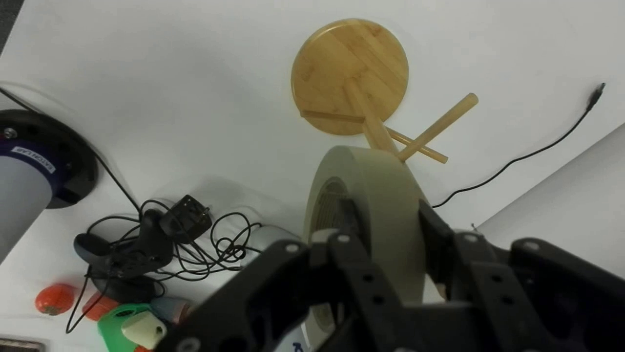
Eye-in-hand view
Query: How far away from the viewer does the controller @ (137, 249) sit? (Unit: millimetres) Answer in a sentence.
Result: The z-distance from the camera to the controller @ (137, 249) is 576 millimeters.
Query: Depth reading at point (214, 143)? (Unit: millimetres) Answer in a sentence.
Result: The camera sees point (214, 143) at a depth of 536 millimeters.
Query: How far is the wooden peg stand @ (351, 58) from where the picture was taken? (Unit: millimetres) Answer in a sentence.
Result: The depth at the wooden peg stand @ (351, 58) is 474 millimeters.
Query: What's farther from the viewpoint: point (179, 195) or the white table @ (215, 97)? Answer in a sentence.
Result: Between point (179, 195) and the white table @ (215, 97), the one lying at greater depth is point (179, 195).
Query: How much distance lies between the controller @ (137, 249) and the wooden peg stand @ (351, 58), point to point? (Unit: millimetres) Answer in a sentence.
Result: The controller @ (137, 249) and the wooden peg stand @ (351, 58) are 443 millimeters apart.
